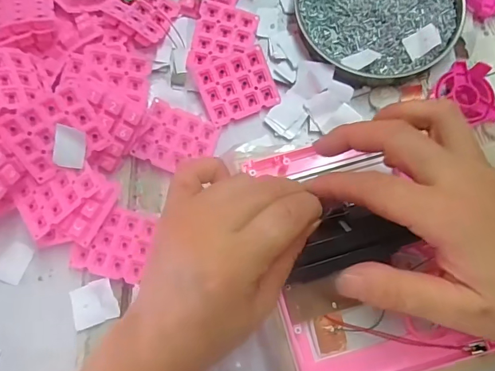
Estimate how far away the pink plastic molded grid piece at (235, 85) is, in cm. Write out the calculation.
Opposite edges: (201, 99), (270, 71)
Physical span: about 6.1 cm
Apparent span = sqrt((270 - 201)^2 + (99 - 71)^2) = 74 px
Focal length: about 420 px
Depth = focal length * physical span / apparent span = 420 * 6.1 / 74 = 34.6 cm
